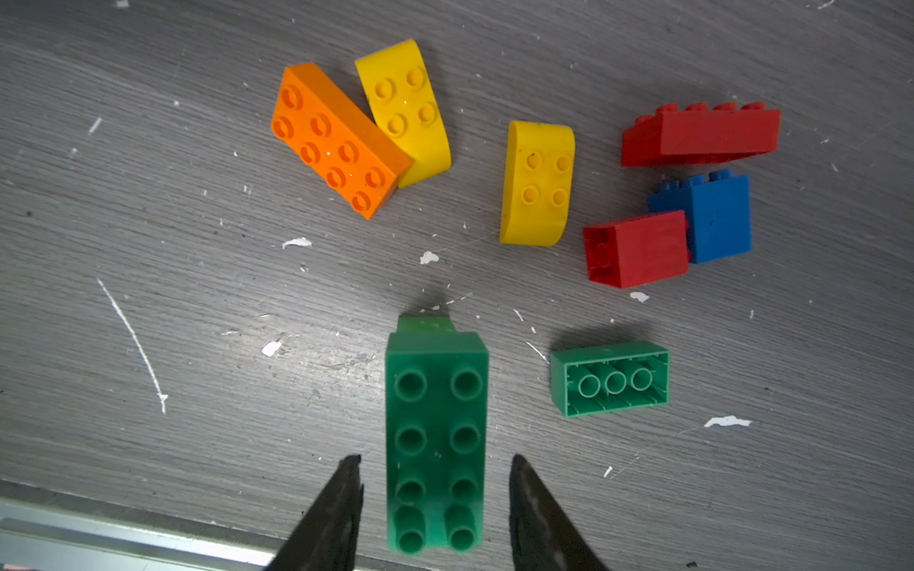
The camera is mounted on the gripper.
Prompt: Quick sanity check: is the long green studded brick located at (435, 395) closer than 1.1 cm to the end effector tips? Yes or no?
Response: No

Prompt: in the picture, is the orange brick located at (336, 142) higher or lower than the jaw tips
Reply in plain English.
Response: The orange brick located at (336, 142) is higher in the picture.

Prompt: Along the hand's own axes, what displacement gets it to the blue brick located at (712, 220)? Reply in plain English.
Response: 13.9 cm to the right, 4.3 cm up and 10.1 cm forward, gripper frame.

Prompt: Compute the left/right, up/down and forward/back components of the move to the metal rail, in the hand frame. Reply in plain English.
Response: 21.2 cm to the left, 13.0 cm down and 4.7 cm forward to reach the metal rail.

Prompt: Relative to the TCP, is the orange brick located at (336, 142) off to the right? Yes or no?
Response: No

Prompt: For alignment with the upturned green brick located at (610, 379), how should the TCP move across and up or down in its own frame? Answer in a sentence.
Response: The in-plane displacement from the gripper axis to the upturned green brick located at (610, 379) amounts to 10.1 cm to the right and 4.4 cm down.

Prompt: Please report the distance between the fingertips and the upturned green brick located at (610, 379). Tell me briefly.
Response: 14.1 cm away.

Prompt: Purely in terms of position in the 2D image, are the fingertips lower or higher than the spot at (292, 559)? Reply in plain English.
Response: The fingertips are higher in the 2D image.

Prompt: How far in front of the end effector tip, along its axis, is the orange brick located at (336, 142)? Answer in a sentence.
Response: The orange brick located at (336, 142) is 9.8 cm ahead.

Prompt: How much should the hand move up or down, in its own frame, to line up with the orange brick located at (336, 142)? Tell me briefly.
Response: 7.8 cm up.

